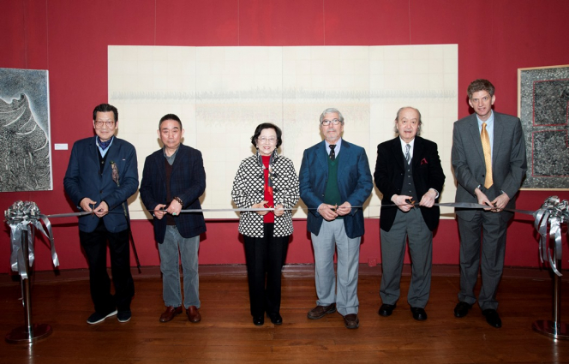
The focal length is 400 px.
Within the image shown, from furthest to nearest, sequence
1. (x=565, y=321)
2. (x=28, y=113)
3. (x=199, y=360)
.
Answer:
(x=28, y=113) > (x=565, y=321) > (x=199, y=360)

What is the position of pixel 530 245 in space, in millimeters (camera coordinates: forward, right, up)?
(4922, 3025, -779)

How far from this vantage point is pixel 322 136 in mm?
4879

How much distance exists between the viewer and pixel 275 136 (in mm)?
3334

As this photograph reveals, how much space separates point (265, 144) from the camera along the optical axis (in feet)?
10.8

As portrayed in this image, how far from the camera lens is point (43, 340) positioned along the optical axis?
3.20 meters

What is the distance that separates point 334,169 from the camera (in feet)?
11.3

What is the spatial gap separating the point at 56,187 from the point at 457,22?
207 inches

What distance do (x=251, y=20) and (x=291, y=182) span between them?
2534 mm

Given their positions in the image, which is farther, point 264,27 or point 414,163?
point 264,27

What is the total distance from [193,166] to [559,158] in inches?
164

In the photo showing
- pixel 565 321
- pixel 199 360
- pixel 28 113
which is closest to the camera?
pixel 199 360

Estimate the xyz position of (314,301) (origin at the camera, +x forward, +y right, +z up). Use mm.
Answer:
(3994, 295, -1195)

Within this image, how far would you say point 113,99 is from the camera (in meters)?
4.80

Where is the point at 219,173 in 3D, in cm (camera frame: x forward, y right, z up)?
(494, -80, 11)

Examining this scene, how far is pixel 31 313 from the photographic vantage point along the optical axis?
3.27 m

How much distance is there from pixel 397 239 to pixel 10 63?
478cm

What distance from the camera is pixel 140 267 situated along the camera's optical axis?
5031 mm

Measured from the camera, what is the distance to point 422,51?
4820mm

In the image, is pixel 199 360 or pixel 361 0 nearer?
pixel 199 360

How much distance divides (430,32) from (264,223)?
3.30 meters

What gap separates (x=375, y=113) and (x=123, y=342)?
11.9 feet

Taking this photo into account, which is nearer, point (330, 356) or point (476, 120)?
point (330, 356)
